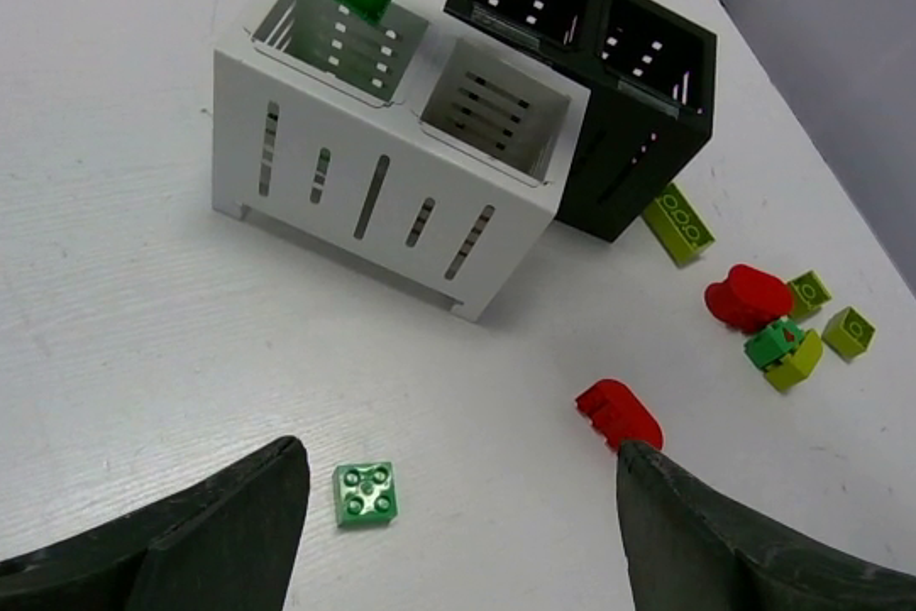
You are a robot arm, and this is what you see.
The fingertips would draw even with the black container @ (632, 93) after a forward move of 323 millimetres.
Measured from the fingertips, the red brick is 444 millimetres away.
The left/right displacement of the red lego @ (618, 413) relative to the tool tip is 94 millimetres right.
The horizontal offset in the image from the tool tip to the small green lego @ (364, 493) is 63 millimetres left.
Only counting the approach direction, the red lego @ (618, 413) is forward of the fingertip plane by 182 millimetres.
